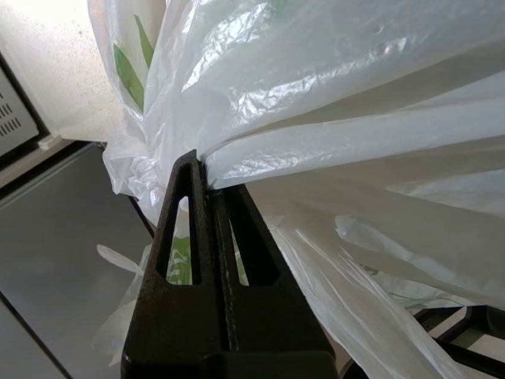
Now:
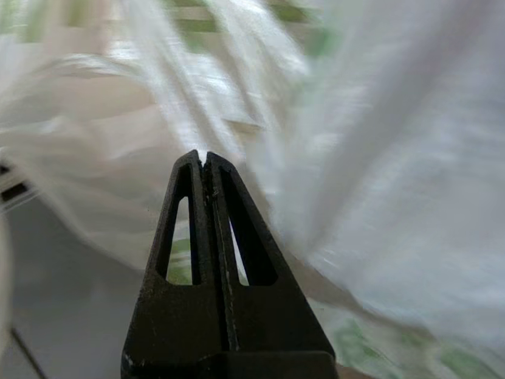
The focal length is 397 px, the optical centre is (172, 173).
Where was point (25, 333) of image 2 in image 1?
[32, 322]
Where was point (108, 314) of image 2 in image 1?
[110, 298]
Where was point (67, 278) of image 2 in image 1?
[66, 267]
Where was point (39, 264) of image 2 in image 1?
[38, 256]
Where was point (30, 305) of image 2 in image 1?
[33, 295]
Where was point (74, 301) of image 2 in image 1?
[76, 288]
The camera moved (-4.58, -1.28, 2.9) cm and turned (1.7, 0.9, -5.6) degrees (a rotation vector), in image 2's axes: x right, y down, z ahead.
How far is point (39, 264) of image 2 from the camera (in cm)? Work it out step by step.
Same point in image 1: (38, 256)
Lens distortion: small
With the camera's turn undone = (38, 256) rotated by (-1.7, -0.9, 5.6) degrees = (22, 255)
Parallax in x = 22 − 39 = -17 px
Pixels from centre = 22 − 172 = -150 px
Depth = (focal length × move right − pixels from centre × move ahead) ÷ parallax = (397 × (-4.58) − (-150) × 2.9) ÷ (-17) = (-1818.26 − (-435)) ÷ (-17) = -1383.26 ÷ (-17) = 81.4 cm
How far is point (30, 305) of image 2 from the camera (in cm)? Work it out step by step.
Same point in image 1: (33, 295)
Lens distortion: small
With the camera's turn undone = (33, 295) rotated by (-1.7, -0.9, 5.6) degrees = (13, 294)
Parallax in x = 13 − 30 = -17 px
Pixels from centre = 13 − 172 = -159 px
Depth = (focal length × move right − pixels from centre × move ahead) ÷ parallax = (397 × (-4.58) − (-159) × 2.9) ÷ (-17) = (-1818.26 − (-461.1)) ÷ (-17) = -1357.16 ÷ (-17) = 79.8 cm
